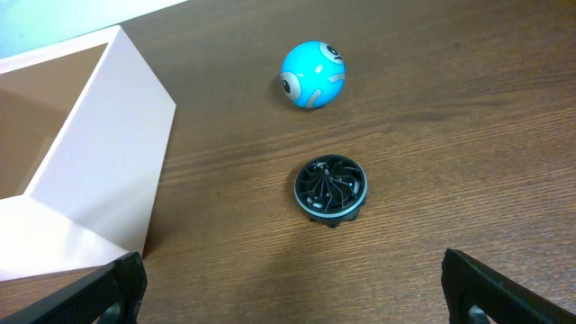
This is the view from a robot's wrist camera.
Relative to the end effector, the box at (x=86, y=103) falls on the left.
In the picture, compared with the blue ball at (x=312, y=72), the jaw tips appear lower.
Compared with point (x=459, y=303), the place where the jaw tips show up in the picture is higher.
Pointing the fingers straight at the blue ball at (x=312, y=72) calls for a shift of 2cm to the right and 4cm up.
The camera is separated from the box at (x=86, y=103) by 22cm.
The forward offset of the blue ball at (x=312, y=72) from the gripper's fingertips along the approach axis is 19cm.
